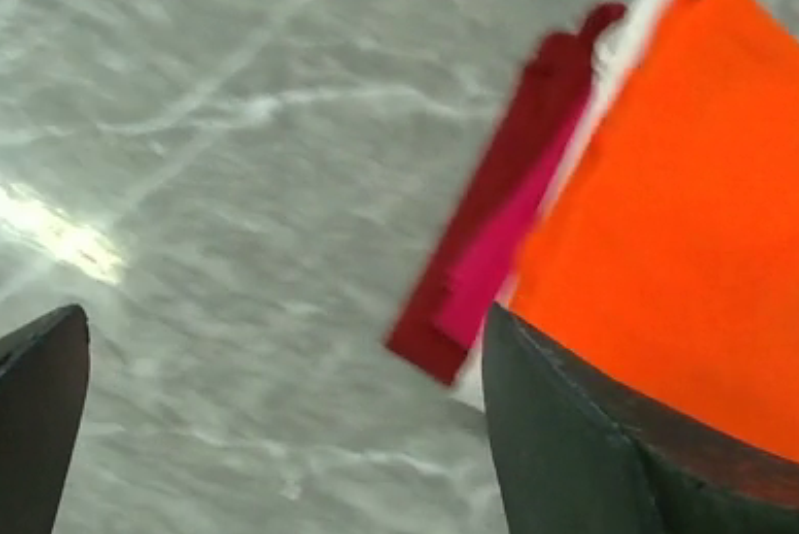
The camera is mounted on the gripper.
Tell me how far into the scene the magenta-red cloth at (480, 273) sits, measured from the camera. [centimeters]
Approximately 37 centimeters.

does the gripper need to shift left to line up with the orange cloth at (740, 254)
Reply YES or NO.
NO

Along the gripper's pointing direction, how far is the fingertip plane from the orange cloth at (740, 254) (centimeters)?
About 12 centimeters along the axis.

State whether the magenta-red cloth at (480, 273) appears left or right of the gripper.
It's right for the magenta-red cloth at (480, 273).

